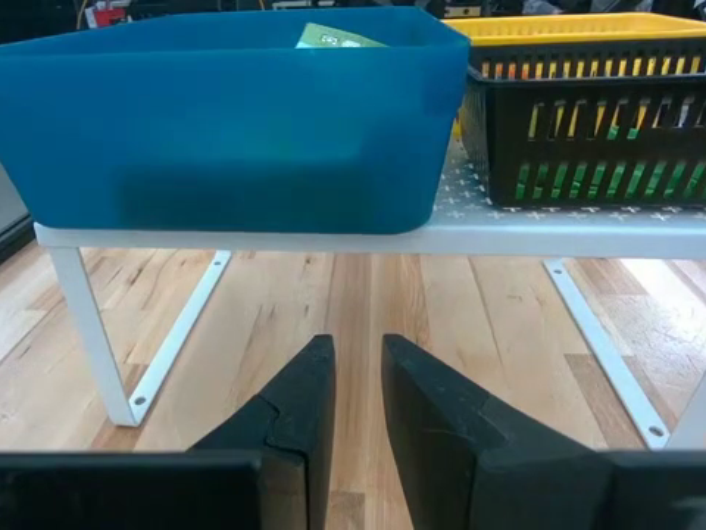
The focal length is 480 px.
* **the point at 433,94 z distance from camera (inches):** 6
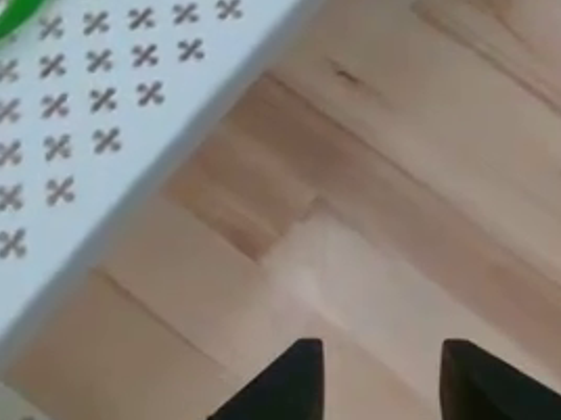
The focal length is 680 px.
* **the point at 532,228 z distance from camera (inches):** 12
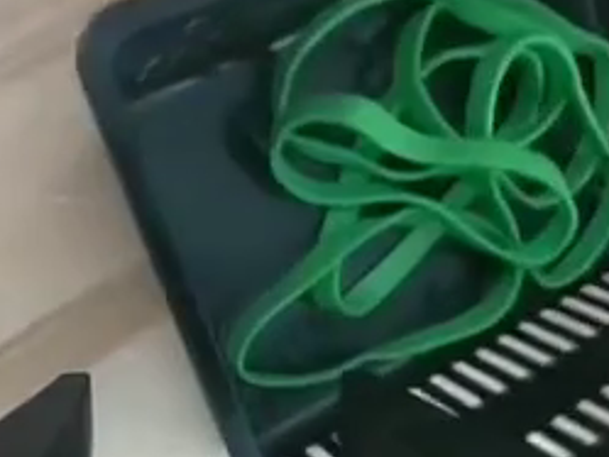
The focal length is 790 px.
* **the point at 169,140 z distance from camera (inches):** 6
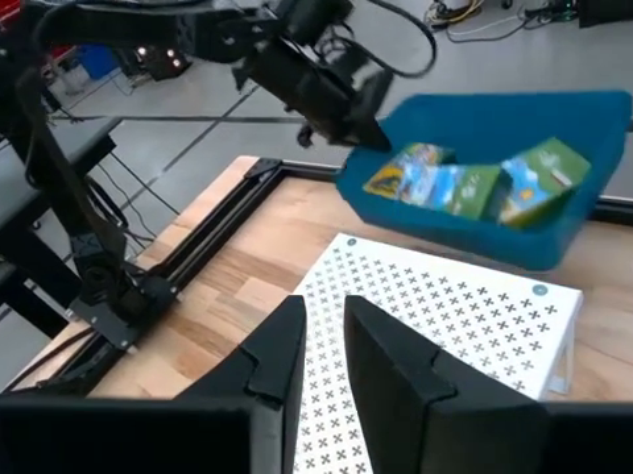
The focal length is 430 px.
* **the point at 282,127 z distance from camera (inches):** 121
